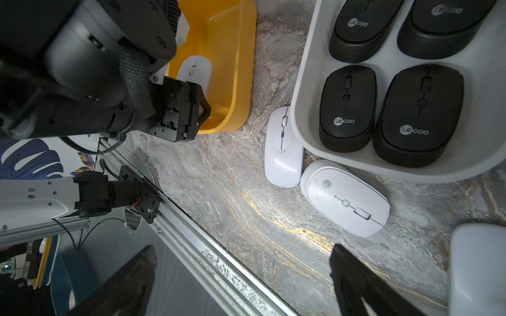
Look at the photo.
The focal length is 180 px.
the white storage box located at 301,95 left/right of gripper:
right
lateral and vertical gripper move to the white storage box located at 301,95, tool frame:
0.064m to the right, 0.053m up
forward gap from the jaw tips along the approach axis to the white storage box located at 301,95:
0.152m
